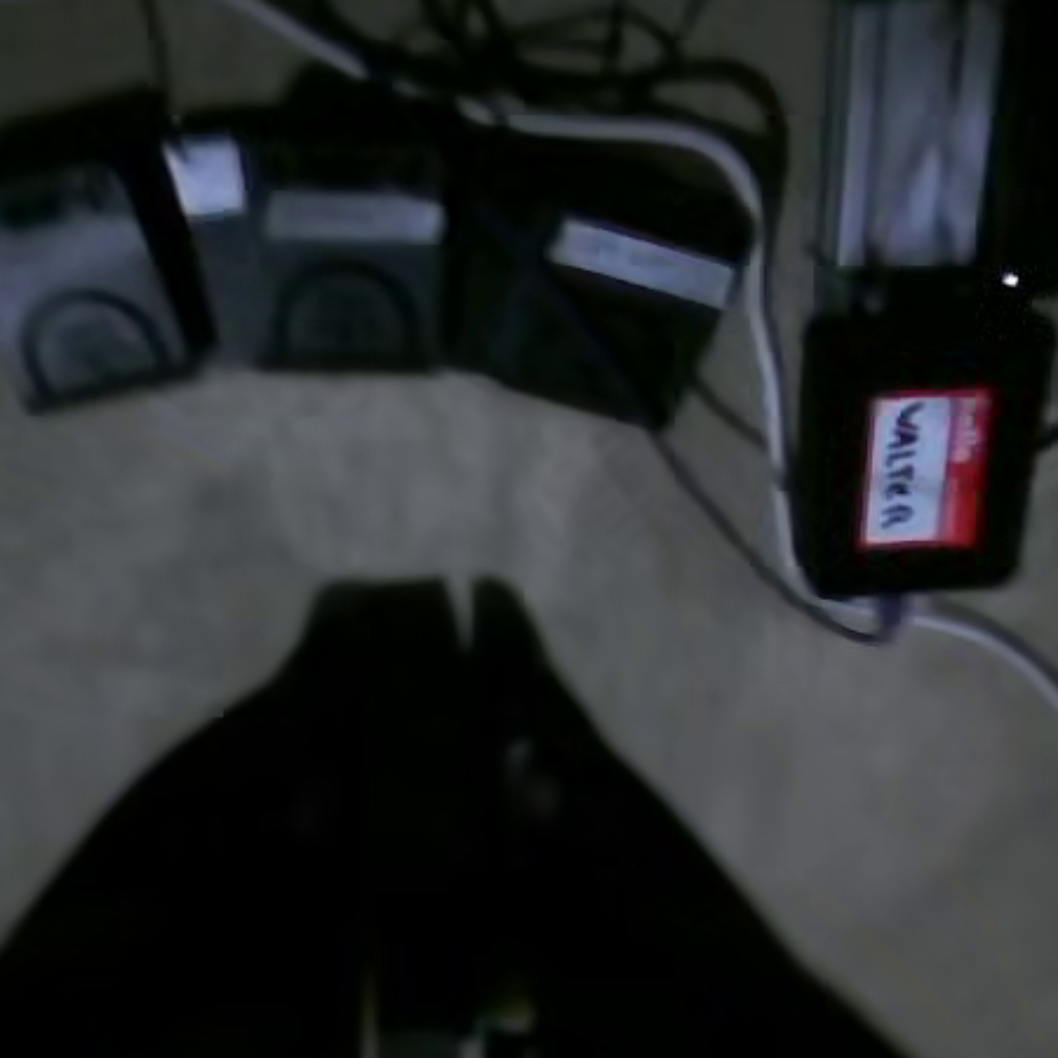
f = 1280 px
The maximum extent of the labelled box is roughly 15.3 cm.
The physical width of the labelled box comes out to 10.5 cm.
